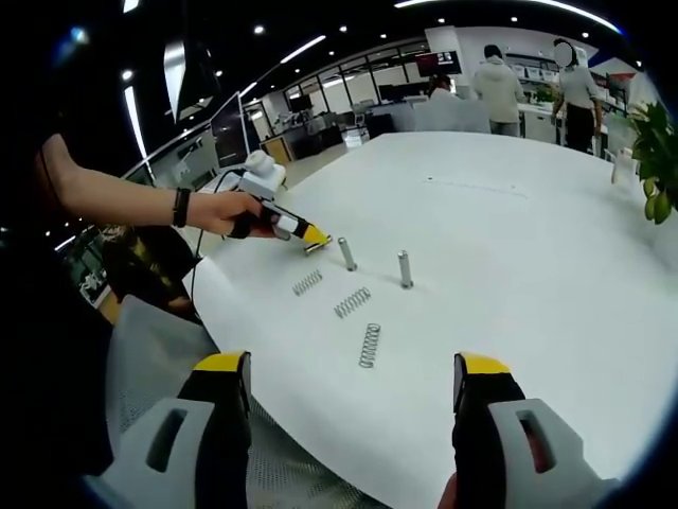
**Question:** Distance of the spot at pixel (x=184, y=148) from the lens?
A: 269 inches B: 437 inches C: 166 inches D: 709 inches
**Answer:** C

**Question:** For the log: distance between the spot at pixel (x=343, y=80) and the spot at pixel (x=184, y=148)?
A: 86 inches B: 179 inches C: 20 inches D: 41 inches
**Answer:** B

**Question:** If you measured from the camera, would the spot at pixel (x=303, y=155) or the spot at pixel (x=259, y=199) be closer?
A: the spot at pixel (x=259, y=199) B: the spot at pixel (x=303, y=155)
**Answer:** A

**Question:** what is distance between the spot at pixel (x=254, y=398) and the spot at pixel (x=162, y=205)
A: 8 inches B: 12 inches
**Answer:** B

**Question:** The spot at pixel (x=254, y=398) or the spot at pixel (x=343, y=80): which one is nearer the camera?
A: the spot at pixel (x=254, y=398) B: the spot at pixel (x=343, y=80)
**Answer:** A

